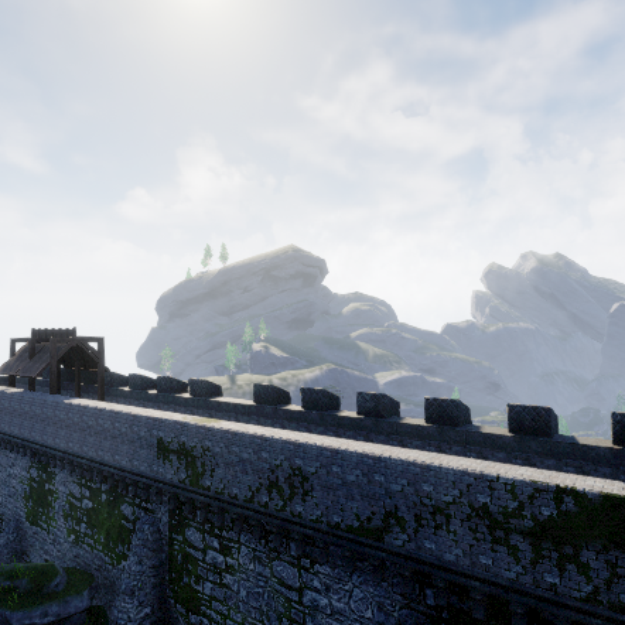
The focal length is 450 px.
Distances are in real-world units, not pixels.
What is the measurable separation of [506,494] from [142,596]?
1643 cm

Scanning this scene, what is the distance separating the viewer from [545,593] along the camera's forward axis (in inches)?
394

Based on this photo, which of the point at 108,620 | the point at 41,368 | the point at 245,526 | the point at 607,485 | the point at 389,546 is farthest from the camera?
the point at 41,368

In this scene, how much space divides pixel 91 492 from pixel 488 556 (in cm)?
2064

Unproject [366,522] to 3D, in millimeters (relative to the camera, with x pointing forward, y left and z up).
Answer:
(13076, -1629, -6119)

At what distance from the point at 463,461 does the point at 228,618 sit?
11851 mm

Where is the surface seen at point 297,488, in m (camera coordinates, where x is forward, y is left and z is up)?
(14.74, 0.42, -5.73)

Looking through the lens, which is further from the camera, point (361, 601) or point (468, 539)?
point (361, 601)

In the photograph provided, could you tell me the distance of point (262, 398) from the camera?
21789 mm

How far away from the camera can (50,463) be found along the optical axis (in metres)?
27.0

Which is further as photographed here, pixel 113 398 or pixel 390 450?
pixel 113 398

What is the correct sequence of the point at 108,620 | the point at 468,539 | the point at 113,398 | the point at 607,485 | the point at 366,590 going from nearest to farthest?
the point at 607,485 → the point at 468,539 → the point at 366,590 → the point at 108,620 → the point at 113,398

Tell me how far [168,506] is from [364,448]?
10.5 metres

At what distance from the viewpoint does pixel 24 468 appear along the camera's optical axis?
2914 cm

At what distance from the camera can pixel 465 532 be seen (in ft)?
36.8

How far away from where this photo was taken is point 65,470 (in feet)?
84.7

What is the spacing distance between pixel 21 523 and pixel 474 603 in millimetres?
28788

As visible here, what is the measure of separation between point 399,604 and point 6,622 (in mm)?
17026

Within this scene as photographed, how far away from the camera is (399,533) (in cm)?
1241

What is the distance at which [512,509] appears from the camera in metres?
10.5

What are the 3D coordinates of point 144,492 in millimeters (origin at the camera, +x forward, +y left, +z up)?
(20813, 7374, -8079)

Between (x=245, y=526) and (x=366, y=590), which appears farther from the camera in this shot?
(x=245, y=526)

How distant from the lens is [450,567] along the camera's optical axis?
11.4 m
